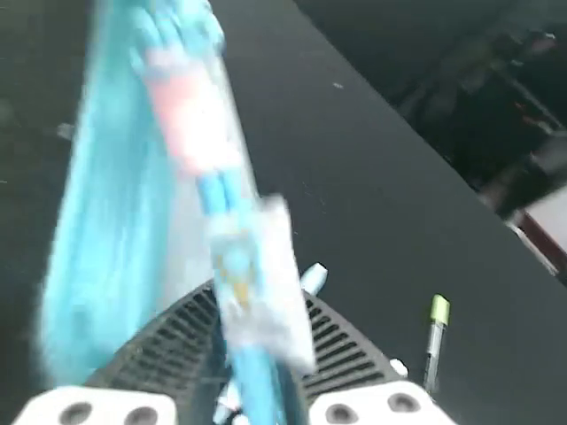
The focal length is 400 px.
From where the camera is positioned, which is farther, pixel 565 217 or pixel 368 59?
pixel 565 217

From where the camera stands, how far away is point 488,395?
328 mm

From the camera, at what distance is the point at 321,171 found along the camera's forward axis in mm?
396

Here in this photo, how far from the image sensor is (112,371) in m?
0.084

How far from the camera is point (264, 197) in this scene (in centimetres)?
35.8

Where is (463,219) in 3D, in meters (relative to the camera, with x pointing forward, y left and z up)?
(0.427, -0.197, -0.012)

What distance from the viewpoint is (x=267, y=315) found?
0.331 ft

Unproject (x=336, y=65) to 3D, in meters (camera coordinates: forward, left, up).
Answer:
(0.494, -0.071, 0.176)

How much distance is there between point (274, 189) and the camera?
0.367m

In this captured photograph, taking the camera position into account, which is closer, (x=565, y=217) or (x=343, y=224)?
(x=343, y=224)

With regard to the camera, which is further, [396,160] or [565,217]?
[565,217]

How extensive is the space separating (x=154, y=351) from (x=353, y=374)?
0.044 meters

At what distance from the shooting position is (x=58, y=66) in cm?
35.9

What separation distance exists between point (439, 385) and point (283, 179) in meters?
0.215

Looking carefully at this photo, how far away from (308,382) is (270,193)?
0.281 metres

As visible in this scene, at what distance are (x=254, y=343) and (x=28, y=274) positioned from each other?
0.223 meters

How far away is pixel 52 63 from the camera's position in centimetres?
35.9

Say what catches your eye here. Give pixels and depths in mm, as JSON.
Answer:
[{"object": "pale tag", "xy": [257, 284], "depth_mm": 103}]
